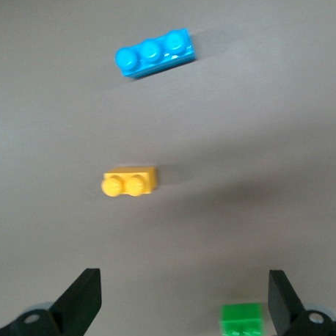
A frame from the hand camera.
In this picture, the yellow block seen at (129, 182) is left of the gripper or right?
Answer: left
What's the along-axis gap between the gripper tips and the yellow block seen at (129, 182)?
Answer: 22.1 cm
